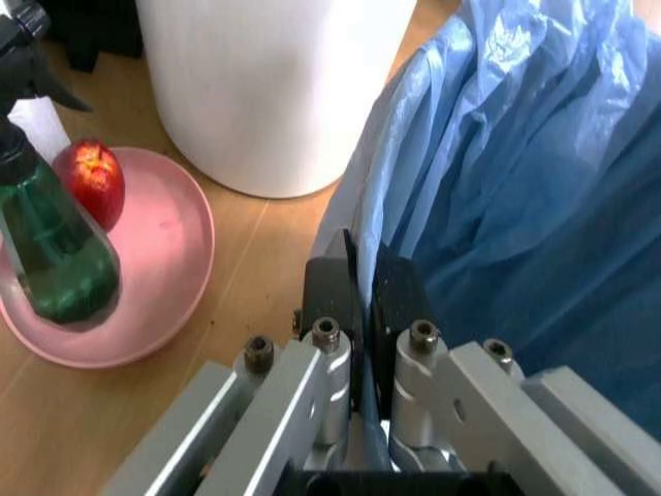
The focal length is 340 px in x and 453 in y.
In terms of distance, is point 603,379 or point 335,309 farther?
point 603,379

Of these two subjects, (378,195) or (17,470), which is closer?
(378,195)

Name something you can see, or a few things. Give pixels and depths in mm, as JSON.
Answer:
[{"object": "light-blue bag", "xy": [516, 186], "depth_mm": 197}, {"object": "red apple", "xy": [94, 180], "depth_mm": 334}, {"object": "pink dish", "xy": [156, 257], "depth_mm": 383}, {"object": "green spray bottle", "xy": [52, 249], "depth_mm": 271}]

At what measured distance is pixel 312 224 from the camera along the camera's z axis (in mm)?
459

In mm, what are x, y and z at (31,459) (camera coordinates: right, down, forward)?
(-255, 135, 286)

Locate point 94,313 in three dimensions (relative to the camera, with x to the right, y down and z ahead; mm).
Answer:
(-229, 47, 326)

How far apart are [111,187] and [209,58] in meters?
0.144

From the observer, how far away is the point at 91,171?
332mm

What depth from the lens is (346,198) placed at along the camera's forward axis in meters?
0.144

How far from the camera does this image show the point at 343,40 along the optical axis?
0.335m

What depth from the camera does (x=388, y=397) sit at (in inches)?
3.99

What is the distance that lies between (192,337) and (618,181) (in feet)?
1.195

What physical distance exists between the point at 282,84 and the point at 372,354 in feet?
0.972

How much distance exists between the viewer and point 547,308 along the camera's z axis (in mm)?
226

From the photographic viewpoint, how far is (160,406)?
32.5cm

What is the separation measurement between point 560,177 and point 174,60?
1.227 ft

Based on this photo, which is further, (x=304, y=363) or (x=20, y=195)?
(x=20, y=195)

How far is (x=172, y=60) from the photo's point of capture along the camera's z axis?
0.370 m
